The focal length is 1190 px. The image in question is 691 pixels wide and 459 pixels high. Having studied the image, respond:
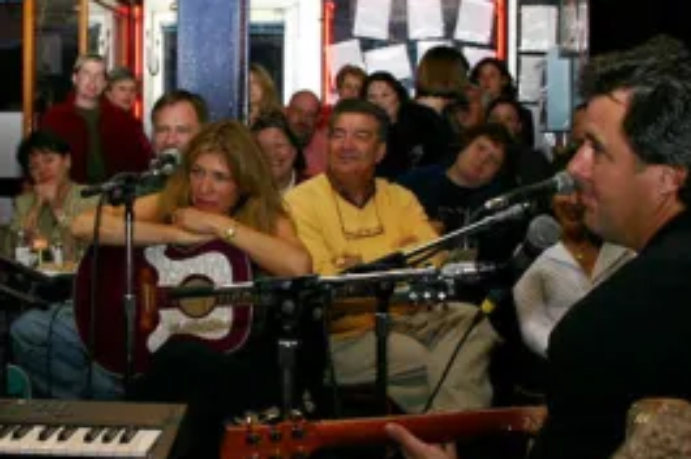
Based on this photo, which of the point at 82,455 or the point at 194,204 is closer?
the point at 82,455

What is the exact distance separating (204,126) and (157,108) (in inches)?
23.4

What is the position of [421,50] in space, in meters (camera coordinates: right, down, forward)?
(0.58, -1.42, 9.71)

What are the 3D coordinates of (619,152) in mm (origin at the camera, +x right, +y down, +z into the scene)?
(473, -135, 2201)

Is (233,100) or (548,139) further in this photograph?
(548,139)

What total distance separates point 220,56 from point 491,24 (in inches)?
200

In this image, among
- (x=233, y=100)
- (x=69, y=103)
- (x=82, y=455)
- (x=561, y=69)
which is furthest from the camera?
(x=561, y=69)

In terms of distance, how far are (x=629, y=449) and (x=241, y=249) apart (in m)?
2.89

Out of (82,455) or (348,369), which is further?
(348,369)

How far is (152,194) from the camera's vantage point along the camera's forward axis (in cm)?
416

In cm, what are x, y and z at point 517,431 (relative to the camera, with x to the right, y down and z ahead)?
(40, 48, 290)

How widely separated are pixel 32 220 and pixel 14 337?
4.82 feet

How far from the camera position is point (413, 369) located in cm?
395

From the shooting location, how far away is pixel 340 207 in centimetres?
441

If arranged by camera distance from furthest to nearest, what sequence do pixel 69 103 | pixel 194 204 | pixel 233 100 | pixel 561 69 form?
1. pixel 561 69
2. pixel 69 103
3. pixel 233 100
4. pixel 194 204

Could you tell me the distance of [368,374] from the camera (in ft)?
12.8

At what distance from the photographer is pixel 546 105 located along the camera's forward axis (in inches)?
383

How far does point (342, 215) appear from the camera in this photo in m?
4.40

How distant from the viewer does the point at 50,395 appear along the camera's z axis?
389 cm

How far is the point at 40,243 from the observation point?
494 centimetres

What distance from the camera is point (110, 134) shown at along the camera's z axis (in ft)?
20.2

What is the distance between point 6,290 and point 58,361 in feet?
4.63

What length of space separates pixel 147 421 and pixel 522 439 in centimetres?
145
